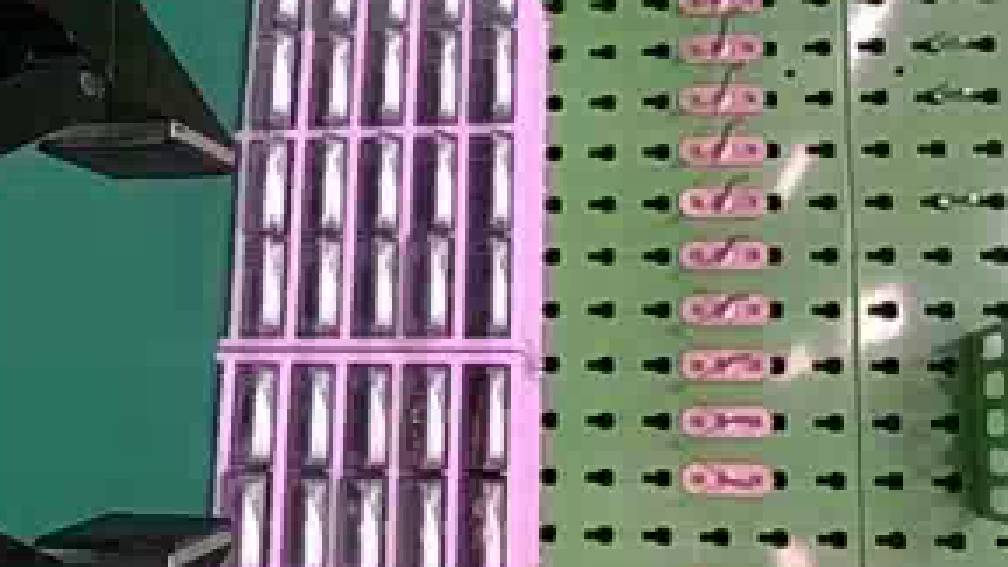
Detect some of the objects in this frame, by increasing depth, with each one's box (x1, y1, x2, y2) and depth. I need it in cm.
pink pegboard hook: [682, 462, 777, 497]; 66.1 cm
pink pegboard hook: [682, 406, 780, 438]; 66.8 cm
pink pegboard hook: [682, 350, 774, 385]; 67.4 cm
pink pegboard hook: [679, 294, 777, 329]; 68.1 cm
pink pegboard hook: [679, 234, 770, 273]; 68.4 cm
pink pegboard hook: [679, 175, 770, 220]; 69.1 cm
pink pegboard hook: [679, 122, 770, 168]; 69.8 cm
pink pegboard hook: [679, 66, 766, 116]; 70.3 cm
pink pegboard hook: [679, 35, 763, 66]; 71.0 cm

